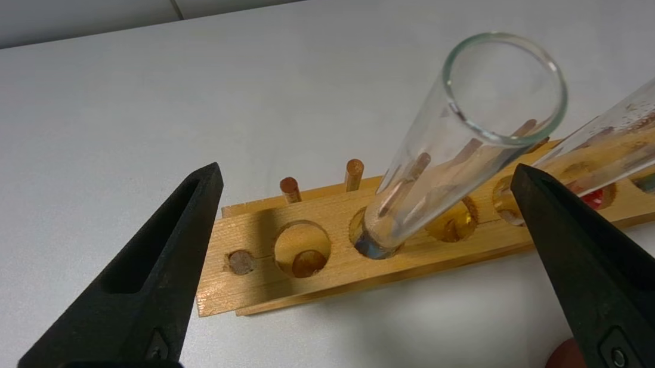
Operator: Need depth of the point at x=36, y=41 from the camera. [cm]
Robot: 29.4
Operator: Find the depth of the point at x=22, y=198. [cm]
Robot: 24.9
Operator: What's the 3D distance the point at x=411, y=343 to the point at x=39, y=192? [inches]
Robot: 9.9
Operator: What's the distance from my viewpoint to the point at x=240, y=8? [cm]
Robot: 30.3
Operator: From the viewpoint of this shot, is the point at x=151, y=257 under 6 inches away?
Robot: Yes.
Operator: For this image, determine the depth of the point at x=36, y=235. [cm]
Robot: 24.1
